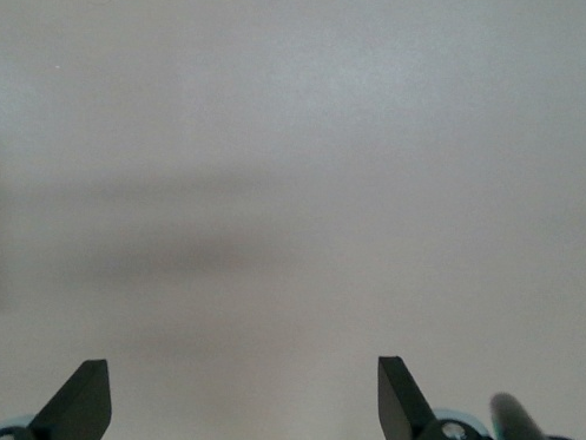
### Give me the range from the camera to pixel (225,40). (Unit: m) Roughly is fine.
0.56 meters, roughly.

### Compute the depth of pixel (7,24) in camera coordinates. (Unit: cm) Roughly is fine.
It's about 54 centimeters away.

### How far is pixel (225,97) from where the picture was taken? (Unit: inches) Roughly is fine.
22 inches.

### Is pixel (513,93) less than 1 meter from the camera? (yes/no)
Yes

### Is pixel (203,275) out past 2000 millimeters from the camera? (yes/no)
No

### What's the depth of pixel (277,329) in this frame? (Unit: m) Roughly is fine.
Pixel (277,329) sits about 0.64 meters away.

